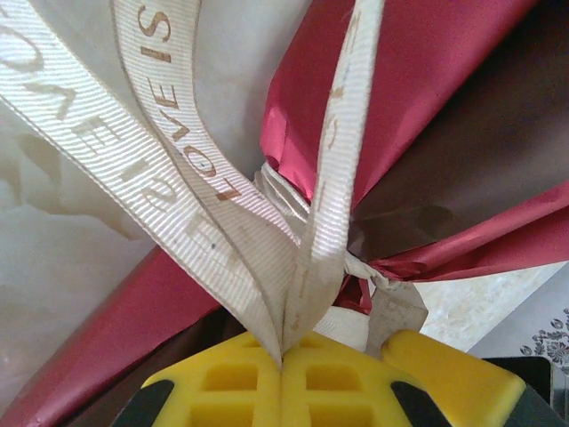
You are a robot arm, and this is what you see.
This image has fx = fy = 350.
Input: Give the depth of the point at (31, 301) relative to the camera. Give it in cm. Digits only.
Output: 11.6
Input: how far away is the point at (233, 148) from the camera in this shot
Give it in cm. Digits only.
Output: 11.8
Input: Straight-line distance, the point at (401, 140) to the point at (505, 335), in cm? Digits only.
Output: 60.4
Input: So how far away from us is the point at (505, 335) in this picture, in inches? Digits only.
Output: 21.4
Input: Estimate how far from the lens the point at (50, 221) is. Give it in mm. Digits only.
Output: 103
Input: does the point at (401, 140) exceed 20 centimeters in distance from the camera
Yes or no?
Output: no
